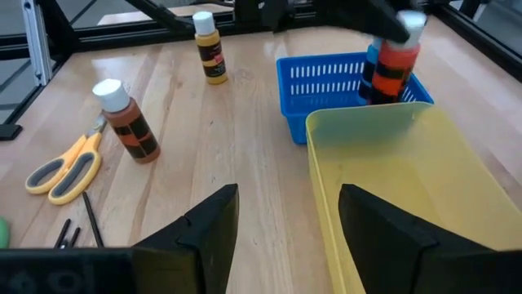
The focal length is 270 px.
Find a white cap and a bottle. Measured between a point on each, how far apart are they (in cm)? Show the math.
White cap: pixel (109, 92), depth ≈ 24.6 cm
Bottle: pixel (122, 113), depth ≈ 26.1 cm
Gap across the image ≈ 1.9 cm
Depth gap = 26.1 - 24.6 = 1.5 cm
Straight-line distance = sqrt(gap across the image^2 + depth gap^2) = sqrt(1.9^2 + 1.5^2) = 2.4 cm
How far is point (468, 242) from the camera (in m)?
0.061
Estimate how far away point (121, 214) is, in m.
0.271
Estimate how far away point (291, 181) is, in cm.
28.3
